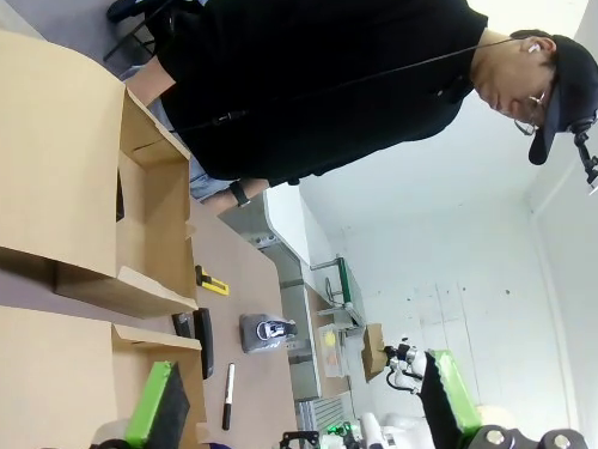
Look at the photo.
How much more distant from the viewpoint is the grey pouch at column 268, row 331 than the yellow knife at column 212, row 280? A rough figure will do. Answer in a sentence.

The grey pouch at column 268, row 331 is 136 mm farther back.

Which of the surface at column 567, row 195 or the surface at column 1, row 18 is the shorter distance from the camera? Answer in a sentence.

The surface at column 1, row 18 is the nearer one.

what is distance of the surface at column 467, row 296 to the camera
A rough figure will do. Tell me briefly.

Estimated at 3367 mm.

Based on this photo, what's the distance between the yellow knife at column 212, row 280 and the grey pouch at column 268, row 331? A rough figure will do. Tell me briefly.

About 211 mm.

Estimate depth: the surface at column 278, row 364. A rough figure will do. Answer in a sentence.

That's 1106 mm.

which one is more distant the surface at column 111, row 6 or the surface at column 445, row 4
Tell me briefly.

Farther: the surface at column 111, row 6

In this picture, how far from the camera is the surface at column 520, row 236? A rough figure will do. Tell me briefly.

3480 mm from the camera.

